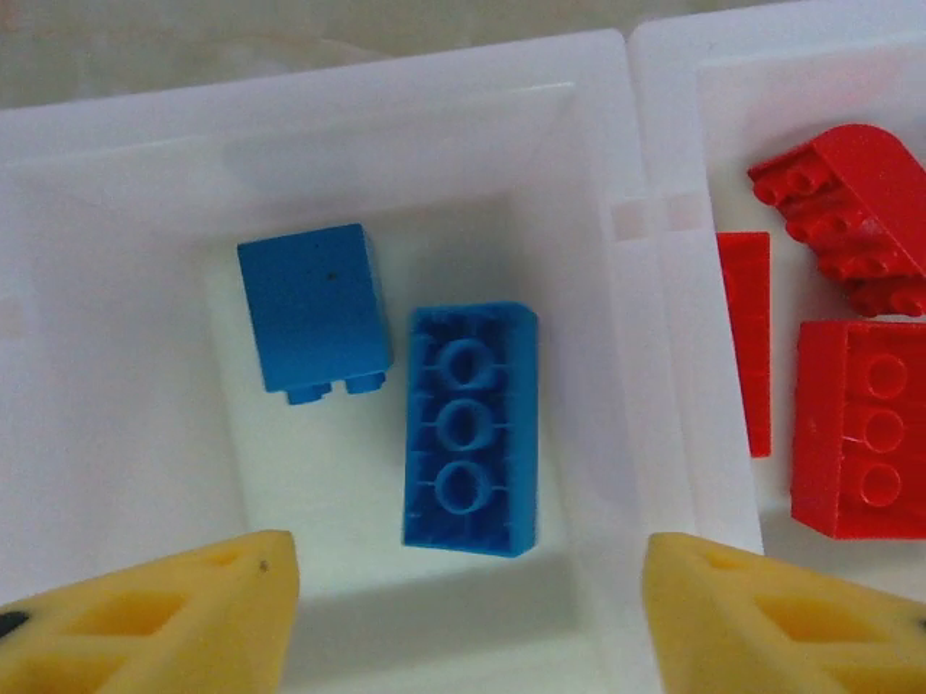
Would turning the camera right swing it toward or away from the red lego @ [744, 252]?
toward
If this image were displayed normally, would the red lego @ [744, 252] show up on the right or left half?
right
